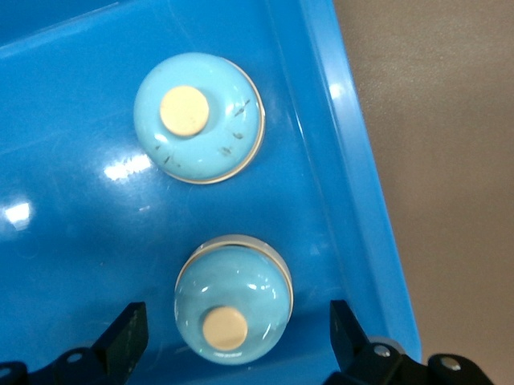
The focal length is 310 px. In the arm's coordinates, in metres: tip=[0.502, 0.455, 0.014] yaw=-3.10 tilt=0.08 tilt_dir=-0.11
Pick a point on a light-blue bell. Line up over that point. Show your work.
Light-blue bell: pixel (233, 301)
Where the gripper would land: (238, 306)
Error right in the picture ≈ 0.002 m
Error up in the picture ≈ 0.014 m
Picture right, in the arm's axes = (cos(yaw), sin(yaw)) = (cos(-3.10), sin(-3.10)) = (-0.999, -0.042)
Picture up, in the arm's axes = (-sin(yaw), cos(yaw)) = (0.042, -0.999)
Move = error right × picture right + error up × picture up = 0.002 × (-0.999, -0.042) + 0.014 × (0.042, -0.999) = (-0.001, -0.014) m
Goal = tip + move = (0.502, 0.455) + (-0.001, -0.014) = (0.501, 0.441) m
Distance to move = √((-0.001)² + (-0.014)²) = 0.014 m
Lined up before the move (within 0.02 m)? 0.014 < 0.02, so yes
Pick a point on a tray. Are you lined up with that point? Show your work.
Tray: pixel (81, 241)
Where the gripper would land: (238, 306)
Error right in the picture ≈ -0.093 m
Error up in the picture ≈ 0.032 m
Picture right, in the arm's axes = (cos(yaw), sin(yaw)) = (cos(-3.10), sin(-3.10)) = (-0.999, -0.042)
Picture up, in the arm's axes = (-sin(yaw), cos(yaw)) = (0.042, -0.999)
Move = error right × picture right + error up × picture up = -0.093 × (-0.999, -0.042) + 0.032 × (0.042, -0.999) = (0.094, -0.028) m
Goal = tip + move = (0.502, 0.455) + (0.094, -0.028) = (0.596, 0.427) m
Distance to move = √(0.094² + (-0.028)²) = 0.098 m
Lined up (within 0.02 m)? 0.098 ≥ 0.02, so no
